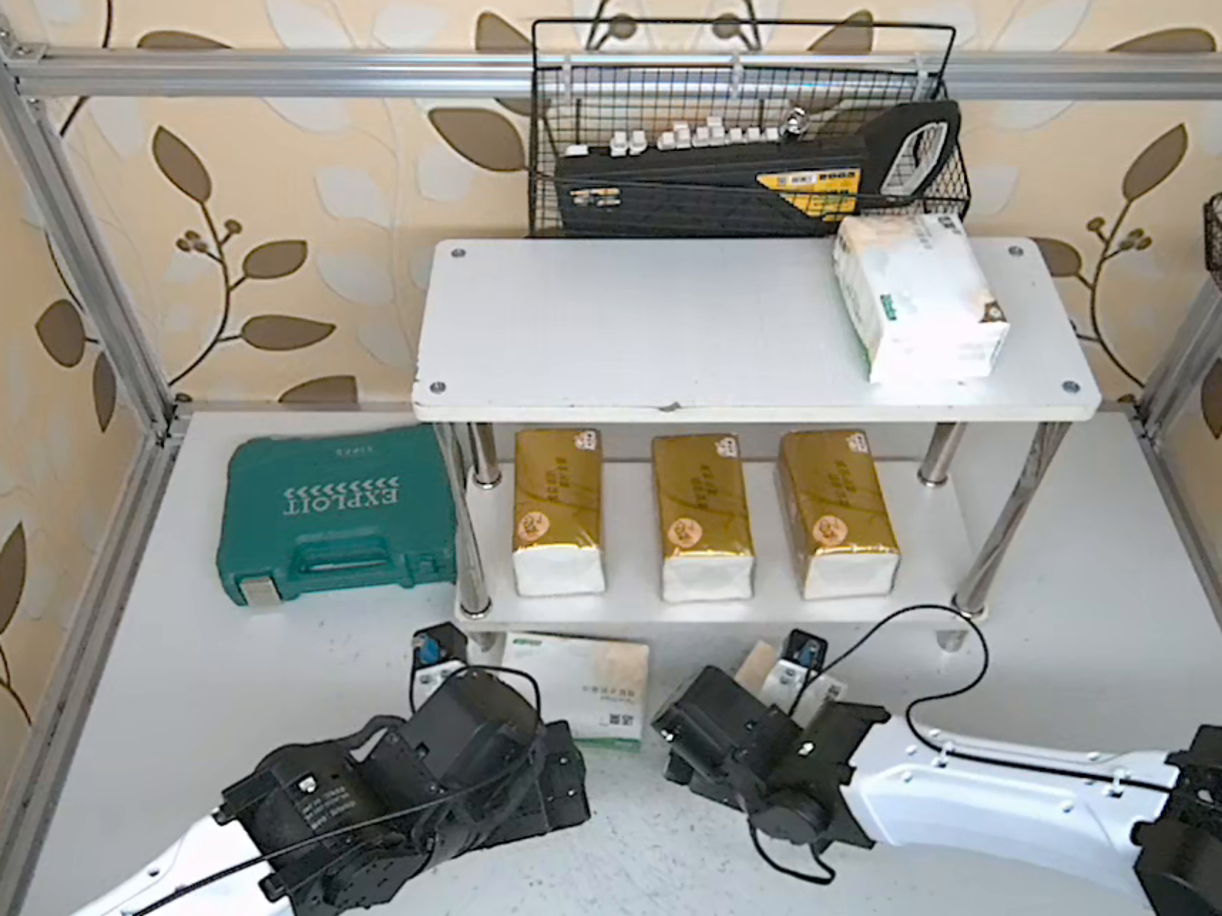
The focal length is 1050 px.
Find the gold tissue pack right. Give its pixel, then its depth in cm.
(845, 539), 93.5 cm
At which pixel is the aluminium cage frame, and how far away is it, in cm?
(54, 93), 96.6 cm
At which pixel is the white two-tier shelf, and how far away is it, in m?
(638, 342), 0.796 m
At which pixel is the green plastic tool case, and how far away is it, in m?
(343, 509), 1.070 m
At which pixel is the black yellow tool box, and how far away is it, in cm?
(788, 173), 81.9 cm
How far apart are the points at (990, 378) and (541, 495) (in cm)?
40.4
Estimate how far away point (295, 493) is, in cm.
108.7
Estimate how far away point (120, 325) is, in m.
1.153
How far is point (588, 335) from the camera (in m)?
0.803
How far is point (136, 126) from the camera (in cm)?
99.8
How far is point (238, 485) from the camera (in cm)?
109.8
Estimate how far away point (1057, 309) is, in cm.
82.0
